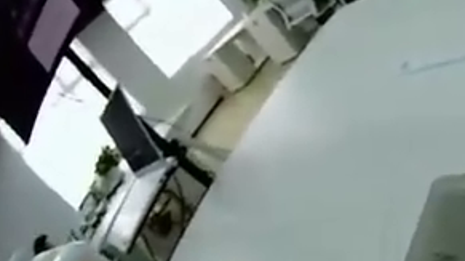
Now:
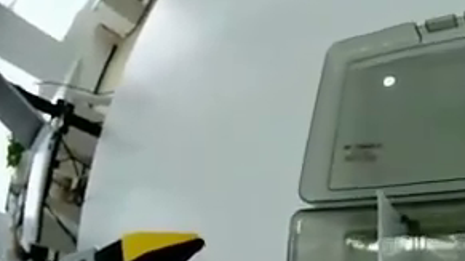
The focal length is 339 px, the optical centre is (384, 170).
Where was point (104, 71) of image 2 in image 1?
[207, 118]
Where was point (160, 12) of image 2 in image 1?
[282, 94]
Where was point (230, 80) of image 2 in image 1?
[348, 180]
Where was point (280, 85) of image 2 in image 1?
[390, 195]
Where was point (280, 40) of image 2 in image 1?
[393, 158]
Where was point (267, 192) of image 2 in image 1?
out of view
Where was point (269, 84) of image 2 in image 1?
[380, 191]
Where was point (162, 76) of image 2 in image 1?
[282, 155]
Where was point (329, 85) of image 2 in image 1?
[430, 207]
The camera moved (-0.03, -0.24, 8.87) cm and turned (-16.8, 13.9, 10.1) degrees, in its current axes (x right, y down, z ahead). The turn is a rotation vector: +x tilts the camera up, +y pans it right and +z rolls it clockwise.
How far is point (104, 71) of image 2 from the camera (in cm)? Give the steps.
Match in image 1: (207, 118)
Lens distortion: too large to triangulate
Depth ≈ 348.4 cm
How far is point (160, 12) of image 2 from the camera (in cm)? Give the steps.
Match in image 1: (282, 94)
Lens distortion: too large to triangulate
Depth ≈ 58.0 cm
